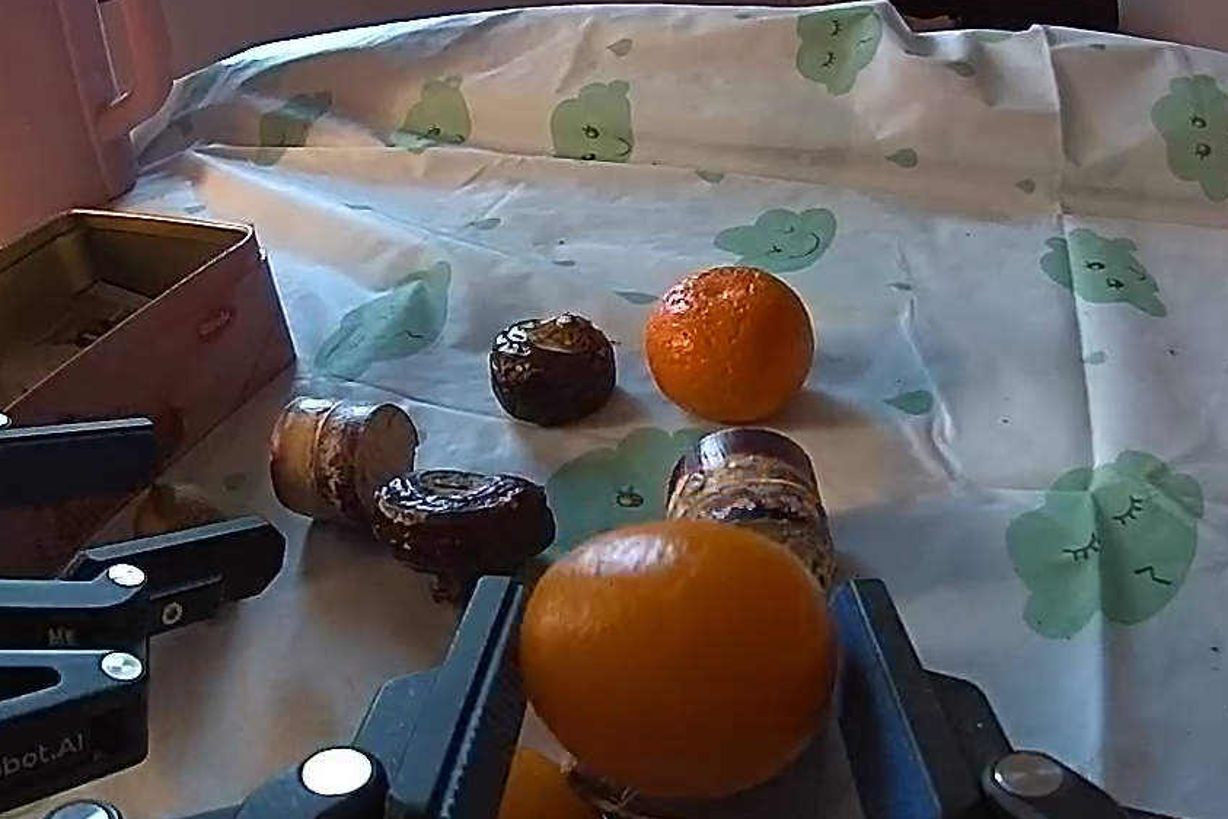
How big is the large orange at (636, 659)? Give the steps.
True size: about 3.7 cm
Opposite edges: (522, 659), (835, 659)
Size in the image = 835 - 522 = 313 px
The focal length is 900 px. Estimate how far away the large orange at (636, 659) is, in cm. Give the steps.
Distance = focal length * true size / size in the image = 900 * 3.7 / 313 = 10.6 cm
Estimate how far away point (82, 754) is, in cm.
10.4
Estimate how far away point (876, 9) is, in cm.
41.5
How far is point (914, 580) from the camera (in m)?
0.189
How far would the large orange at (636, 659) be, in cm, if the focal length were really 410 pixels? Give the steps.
Distance = focal length * true size / size in the image = 410 * 3.7 / 313 = 4.8 cm
